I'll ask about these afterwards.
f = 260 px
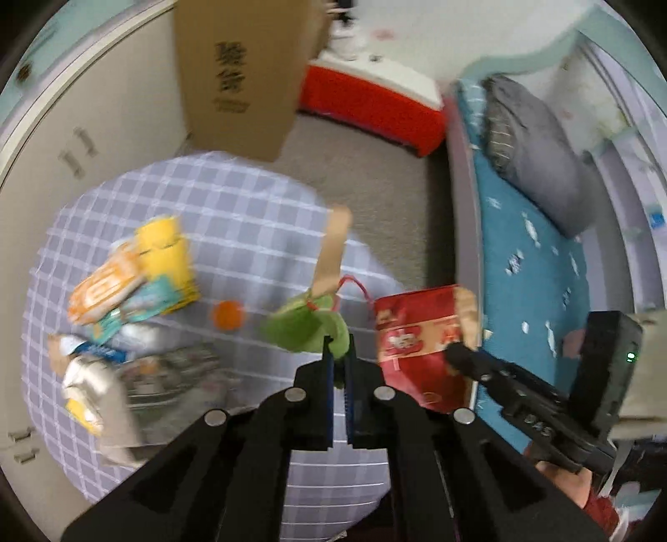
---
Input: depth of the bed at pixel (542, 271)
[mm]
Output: 872 millimeters.
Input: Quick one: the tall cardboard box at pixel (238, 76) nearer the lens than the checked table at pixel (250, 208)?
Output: Nope.
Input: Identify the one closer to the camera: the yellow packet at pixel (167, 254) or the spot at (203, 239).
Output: The yellow packet at pixel (167, 254).
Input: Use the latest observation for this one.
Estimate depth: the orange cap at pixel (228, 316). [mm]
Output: 249 millimeters.
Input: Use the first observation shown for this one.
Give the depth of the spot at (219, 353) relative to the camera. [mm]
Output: 239 millimeters.
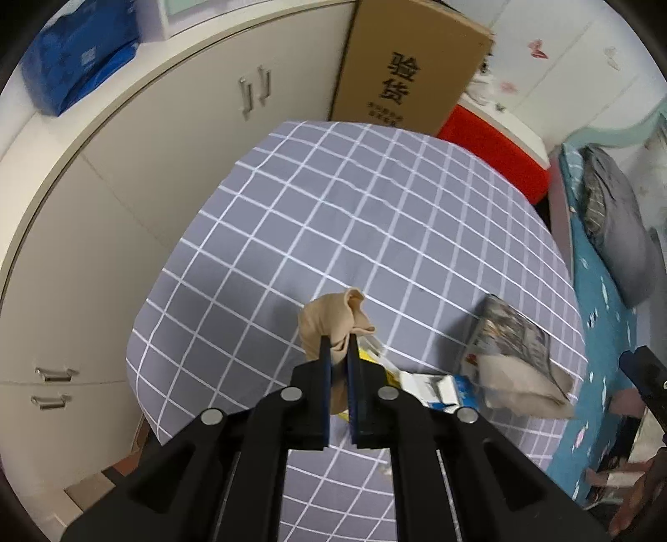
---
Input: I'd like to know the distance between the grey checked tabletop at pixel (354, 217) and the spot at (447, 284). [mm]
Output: 116 millimeters.
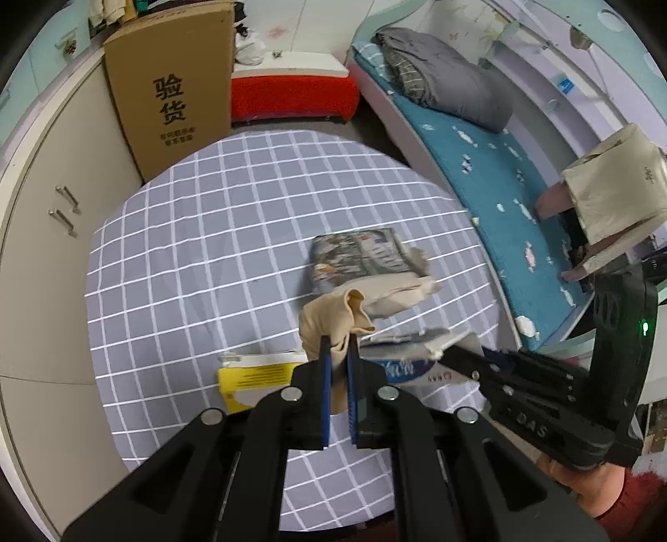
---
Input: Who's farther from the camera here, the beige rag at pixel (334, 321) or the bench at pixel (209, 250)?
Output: The bench.
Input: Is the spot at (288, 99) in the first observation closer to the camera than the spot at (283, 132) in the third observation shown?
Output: Nope.
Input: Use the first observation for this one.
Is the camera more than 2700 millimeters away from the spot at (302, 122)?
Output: Nope.
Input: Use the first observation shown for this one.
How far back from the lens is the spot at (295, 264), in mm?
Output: 282 millimeters.
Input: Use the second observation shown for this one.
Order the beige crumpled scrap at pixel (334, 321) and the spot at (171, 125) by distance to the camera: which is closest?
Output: The beige crumpled scrap at pixel (334, 321).
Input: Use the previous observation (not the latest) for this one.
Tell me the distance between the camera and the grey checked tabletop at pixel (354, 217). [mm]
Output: 247 millimeters.
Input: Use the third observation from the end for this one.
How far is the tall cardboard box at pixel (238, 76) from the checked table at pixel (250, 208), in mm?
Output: 739 millimeters.
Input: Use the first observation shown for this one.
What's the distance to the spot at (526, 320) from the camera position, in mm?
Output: 763 millimeters.
